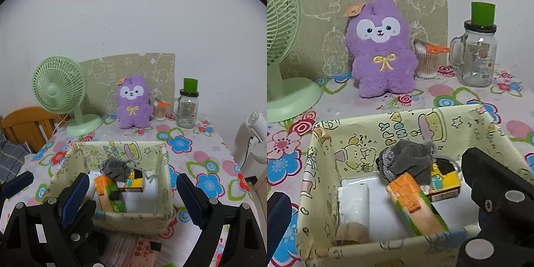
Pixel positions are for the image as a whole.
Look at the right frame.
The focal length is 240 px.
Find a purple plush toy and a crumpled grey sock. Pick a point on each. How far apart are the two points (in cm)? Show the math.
Purple plush toy: at (381, 51), depth ≈ 45.9 cm
Crumpled grey sock: at (408, 160), depth ≈ 22.8 cm
Offset in the image plane ≈ 18.5 cm
Depth offset = 45.9 - 22.8 = 23.1 cm
Straight-line distance = sqrt(offset in the image plane^2 + depth offset^2) = sqrt(18.5^2 + 23.1^2) = 29.6 cm
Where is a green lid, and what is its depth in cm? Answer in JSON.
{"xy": [483, 15], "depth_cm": 41.4}
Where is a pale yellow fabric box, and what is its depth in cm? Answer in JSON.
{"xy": [381, 261], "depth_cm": 13.9}
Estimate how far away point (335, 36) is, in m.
0.548
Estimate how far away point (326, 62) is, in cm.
58.3
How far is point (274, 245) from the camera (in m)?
0.087
